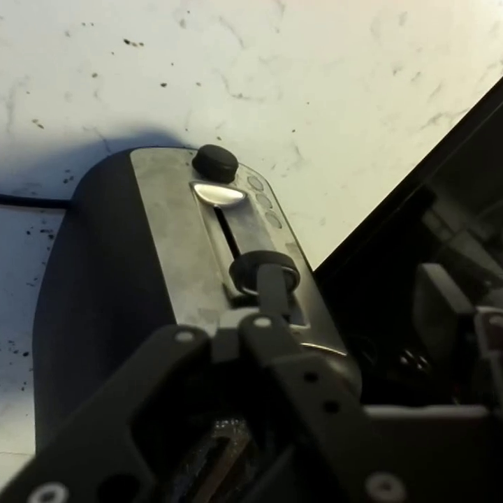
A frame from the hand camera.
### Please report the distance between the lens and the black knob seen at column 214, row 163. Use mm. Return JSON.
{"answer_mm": 316}

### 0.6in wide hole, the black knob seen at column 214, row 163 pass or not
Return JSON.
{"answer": false}

